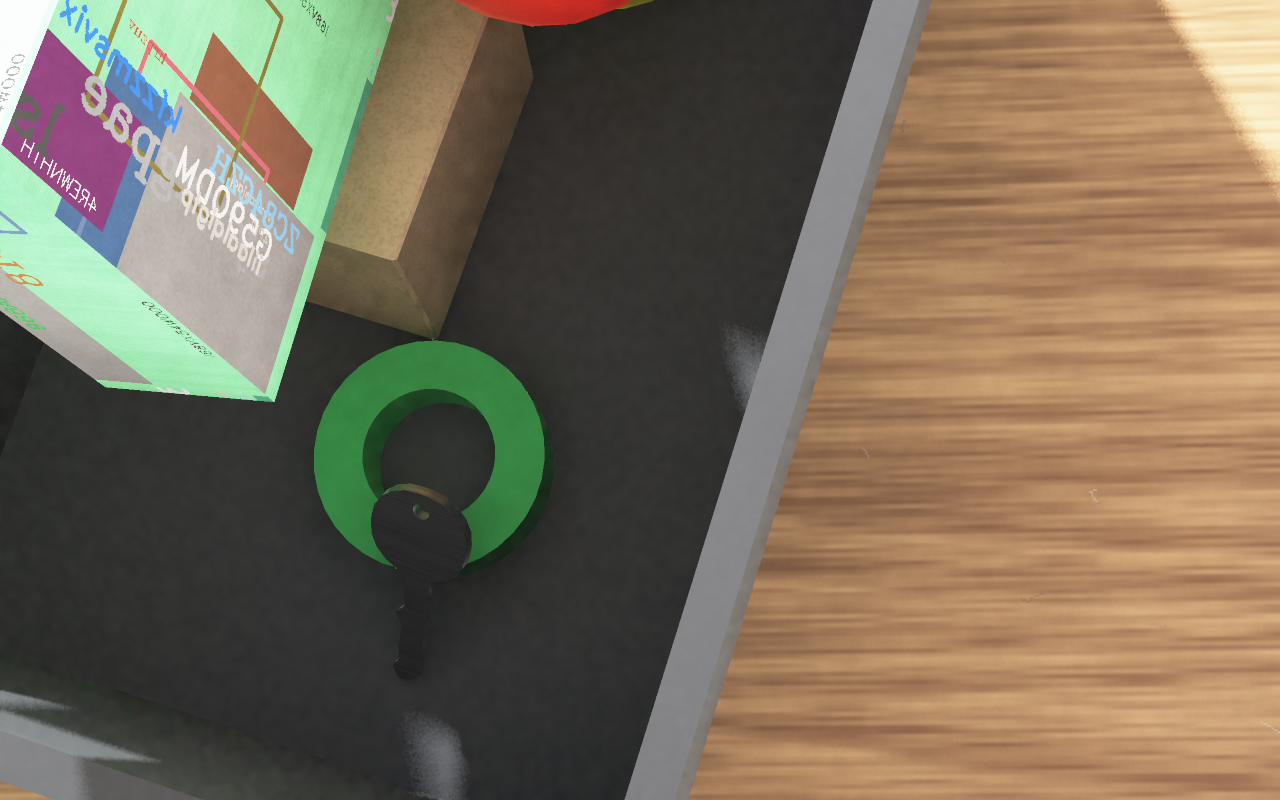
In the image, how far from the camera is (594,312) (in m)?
0.42

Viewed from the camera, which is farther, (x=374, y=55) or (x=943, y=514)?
(x=943, y=514)

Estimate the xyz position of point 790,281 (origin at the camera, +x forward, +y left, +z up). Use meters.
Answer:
(0.295, -0.027, 0.021)

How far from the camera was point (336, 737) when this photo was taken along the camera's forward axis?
1.319 ft

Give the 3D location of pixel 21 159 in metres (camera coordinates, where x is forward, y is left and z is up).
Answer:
(0.245, 0.092, 0.036)

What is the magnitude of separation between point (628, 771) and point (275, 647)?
3.63 inches

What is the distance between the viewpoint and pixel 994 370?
41.0 cm

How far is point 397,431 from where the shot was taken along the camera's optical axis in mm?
415

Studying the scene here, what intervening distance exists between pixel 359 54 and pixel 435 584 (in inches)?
5.37

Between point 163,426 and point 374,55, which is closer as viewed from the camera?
point 374,55

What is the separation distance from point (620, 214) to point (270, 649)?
139 mm

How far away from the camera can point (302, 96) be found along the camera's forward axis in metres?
0.32

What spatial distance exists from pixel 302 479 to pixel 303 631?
0.04 meters

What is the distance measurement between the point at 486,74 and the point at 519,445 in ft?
0.29

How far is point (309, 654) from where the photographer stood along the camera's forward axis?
0.41 metres

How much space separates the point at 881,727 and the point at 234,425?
0.18 m

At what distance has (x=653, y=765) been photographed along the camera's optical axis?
281mm

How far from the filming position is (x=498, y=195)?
0.42 metres

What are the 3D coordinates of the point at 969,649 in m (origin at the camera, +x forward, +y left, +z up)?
(0.399, -0.080, -0.060)

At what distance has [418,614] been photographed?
38.9 cm

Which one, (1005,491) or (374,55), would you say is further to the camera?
(1005,491)
